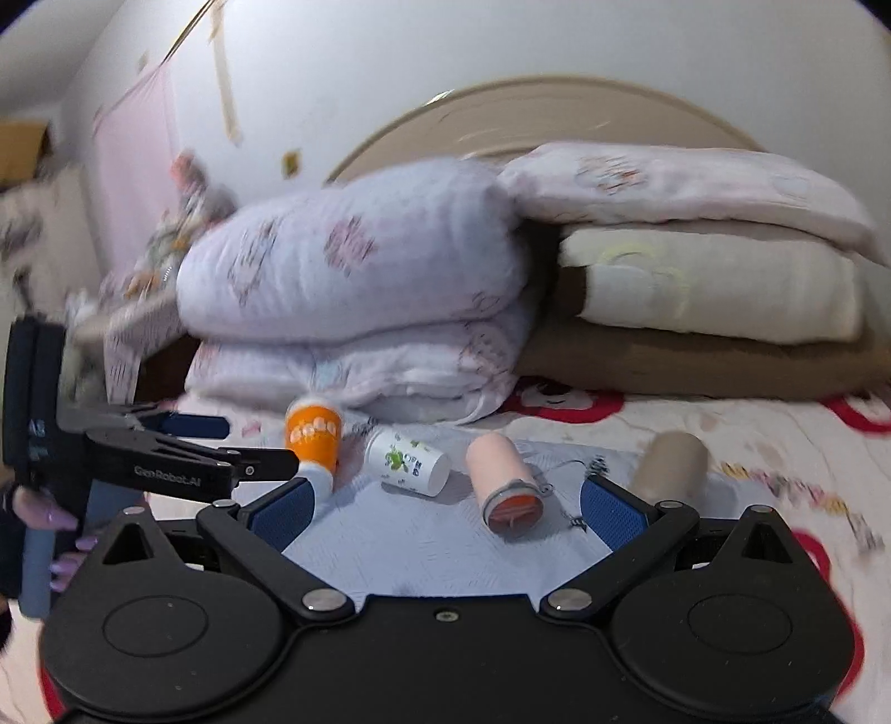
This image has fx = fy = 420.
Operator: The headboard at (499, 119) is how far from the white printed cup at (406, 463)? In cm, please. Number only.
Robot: 81.9
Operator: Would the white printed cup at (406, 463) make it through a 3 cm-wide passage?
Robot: no
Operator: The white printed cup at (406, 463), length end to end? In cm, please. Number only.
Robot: 9.8
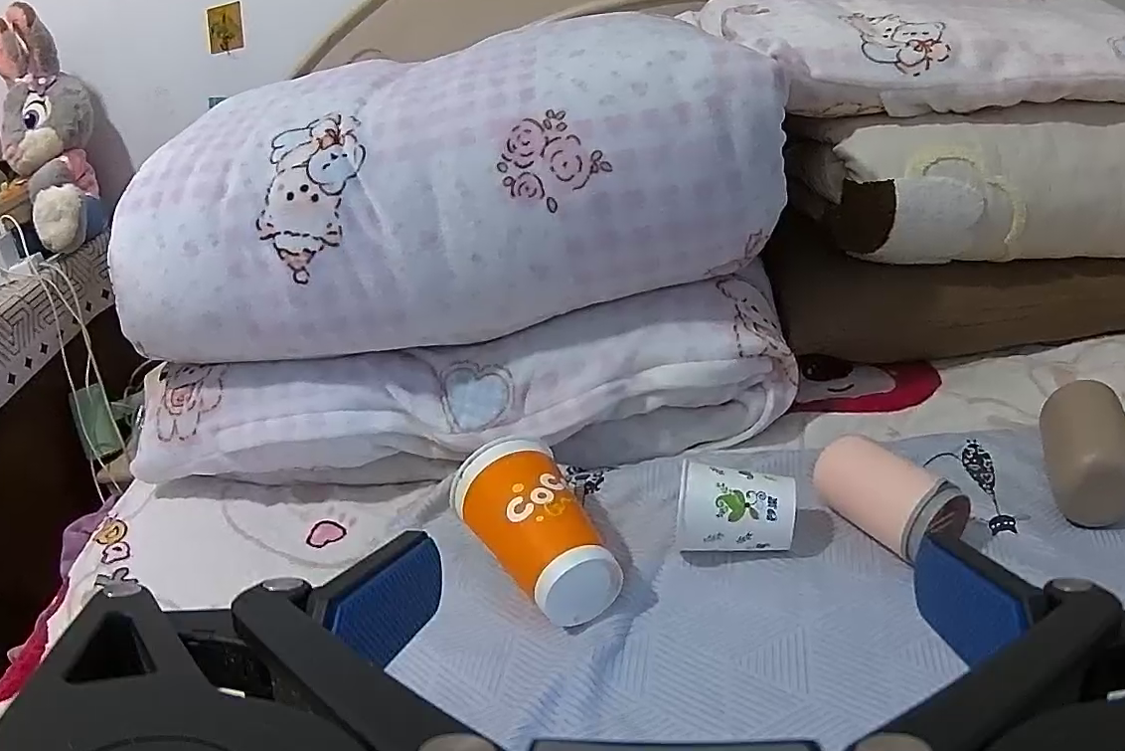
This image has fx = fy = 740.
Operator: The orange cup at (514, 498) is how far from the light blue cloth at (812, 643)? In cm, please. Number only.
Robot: 22.4
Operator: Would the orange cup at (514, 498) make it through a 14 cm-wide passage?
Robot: yes
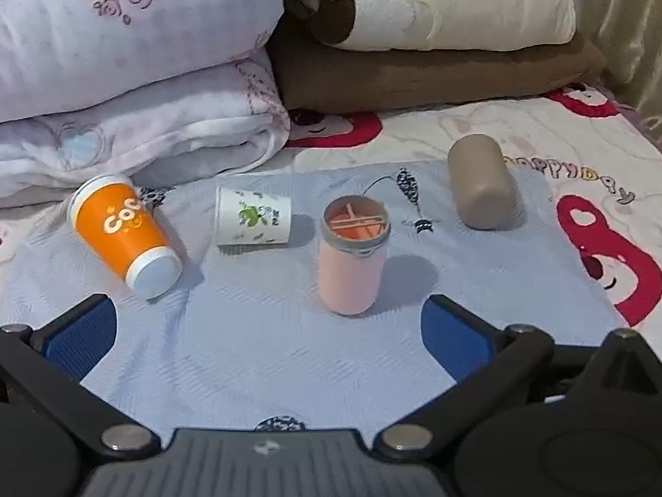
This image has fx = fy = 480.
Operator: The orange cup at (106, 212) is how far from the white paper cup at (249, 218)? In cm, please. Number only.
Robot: 15.3
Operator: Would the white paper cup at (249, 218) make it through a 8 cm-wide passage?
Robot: yes
